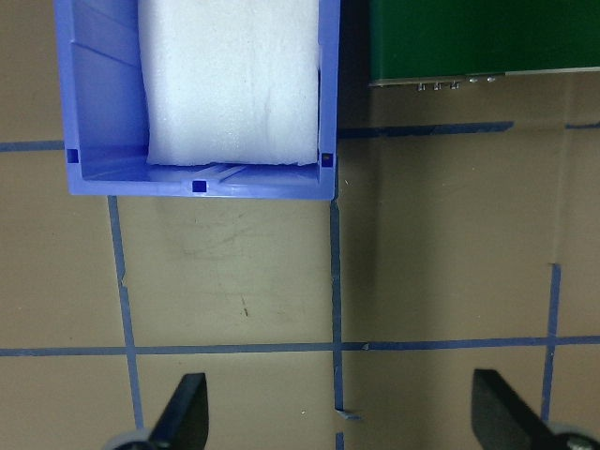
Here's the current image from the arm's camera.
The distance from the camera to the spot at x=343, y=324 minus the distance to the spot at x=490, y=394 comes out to 36 cm.
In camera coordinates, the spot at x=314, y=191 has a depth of 32 cm.
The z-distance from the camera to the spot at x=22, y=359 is 51 cm.
